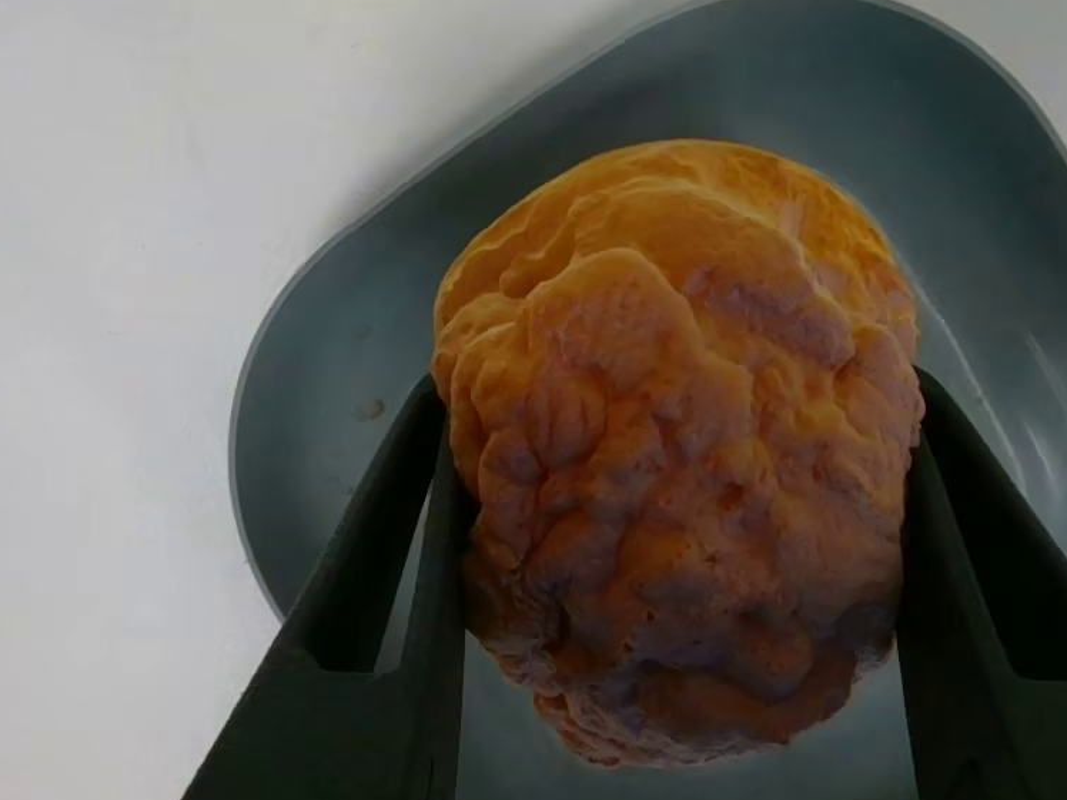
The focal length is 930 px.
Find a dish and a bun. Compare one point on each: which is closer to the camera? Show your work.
Dish: at (1043, 267), depth ≈ 14.8 cm
Bun: at (679, 451), depth ≈ 9.4 cm
Comparison: 9.4 < 14.8
Closer to the camera: bun
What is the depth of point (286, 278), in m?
0.161
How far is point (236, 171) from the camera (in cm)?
15.8
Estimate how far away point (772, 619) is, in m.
0.097
